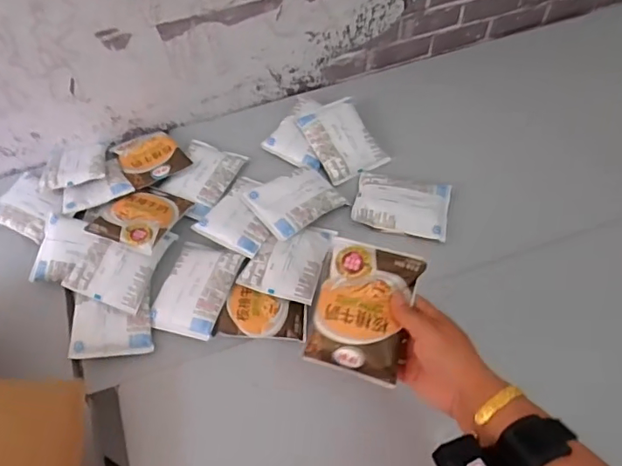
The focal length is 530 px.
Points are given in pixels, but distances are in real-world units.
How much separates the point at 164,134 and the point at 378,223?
0.366m

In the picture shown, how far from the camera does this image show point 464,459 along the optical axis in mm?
405

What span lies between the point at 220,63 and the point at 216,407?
1.639ft

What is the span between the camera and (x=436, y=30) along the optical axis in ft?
2.992

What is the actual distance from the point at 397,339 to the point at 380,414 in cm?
9.3

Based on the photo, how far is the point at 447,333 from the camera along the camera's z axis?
0.488 metres

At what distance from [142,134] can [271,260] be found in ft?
1.084

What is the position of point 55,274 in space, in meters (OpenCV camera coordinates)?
(-0.339, 0.055, 0.684)

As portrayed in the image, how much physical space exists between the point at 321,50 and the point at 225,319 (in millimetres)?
465

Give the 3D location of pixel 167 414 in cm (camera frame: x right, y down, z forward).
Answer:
(-16.7, 21.0, 60.5)

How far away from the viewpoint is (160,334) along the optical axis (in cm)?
66.2

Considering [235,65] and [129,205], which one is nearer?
[129,205]

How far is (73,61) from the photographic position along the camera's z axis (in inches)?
27.62

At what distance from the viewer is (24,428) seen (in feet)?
1.704

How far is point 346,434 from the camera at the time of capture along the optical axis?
22.28 inches

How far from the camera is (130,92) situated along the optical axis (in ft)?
2.555

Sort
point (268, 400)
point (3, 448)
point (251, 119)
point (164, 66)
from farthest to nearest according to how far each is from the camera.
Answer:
point (251, 119), point (164, 66), point (268, 400), point (3, 448)

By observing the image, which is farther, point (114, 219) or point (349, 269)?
point (114, 219)

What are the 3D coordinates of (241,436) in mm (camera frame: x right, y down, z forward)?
(-77, 226, 584)

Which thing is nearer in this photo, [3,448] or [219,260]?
[3,448]

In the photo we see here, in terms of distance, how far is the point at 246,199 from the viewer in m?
0.750

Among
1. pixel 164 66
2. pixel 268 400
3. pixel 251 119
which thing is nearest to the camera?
pixel 268 400

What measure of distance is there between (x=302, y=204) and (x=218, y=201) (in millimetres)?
124
